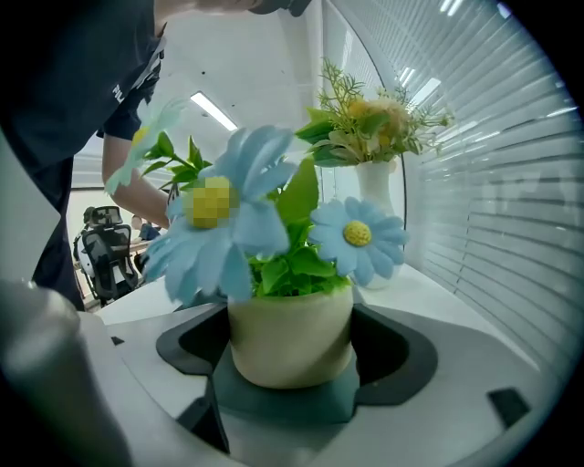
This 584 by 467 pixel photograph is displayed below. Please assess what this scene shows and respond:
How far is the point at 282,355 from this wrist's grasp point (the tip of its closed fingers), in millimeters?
47

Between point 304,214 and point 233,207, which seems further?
point 304,214

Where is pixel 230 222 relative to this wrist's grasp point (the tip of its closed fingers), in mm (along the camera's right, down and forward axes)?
(-19, -59, -53)

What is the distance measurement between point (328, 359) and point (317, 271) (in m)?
0.055

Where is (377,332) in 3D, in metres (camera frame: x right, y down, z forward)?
(0.041, 0.047, 0.054)

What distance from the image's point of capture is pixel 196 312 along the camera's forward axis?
0.064 meters

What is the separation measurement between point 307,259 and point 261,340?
1.95 inches

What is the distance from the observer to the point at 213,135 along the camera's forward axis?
2.268m

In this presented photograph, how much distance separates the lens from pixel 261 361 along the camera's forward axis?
0.062 metres

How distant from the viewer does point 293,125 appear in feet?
8.092

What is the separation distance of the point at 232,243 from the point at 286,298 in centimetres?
3.4

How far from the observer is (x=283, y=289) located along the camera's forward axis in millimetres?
66

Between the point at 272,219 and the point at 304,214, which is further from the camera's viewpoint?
the point at 304,214

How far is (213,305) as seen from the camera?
79mm

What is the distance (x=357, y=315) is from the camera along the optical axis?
0.236 feet

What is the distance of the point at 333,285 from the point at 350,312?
0.98 inches

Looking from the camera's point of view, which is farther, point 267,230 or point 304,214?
point 304,214

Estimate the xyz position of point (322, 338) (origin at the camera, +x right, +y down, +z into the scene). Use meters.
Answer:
(0.015, 0.053, 0.063)

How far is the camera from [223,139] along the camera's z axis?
2.469 m

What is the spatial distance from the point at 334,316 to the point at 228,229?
67 mm

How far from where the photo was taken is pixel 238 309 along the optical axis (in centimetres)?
6.8

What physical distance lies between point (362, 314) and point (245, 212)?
0.079m

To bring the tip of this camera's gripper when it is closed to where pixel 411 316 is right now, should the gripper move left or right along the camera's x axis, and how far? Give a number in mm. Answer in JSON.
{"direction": "right", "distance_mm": 67}

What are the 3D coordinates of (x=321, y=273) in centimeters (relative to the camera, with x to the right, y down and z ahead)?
(1.4, 1.8, 6.7)
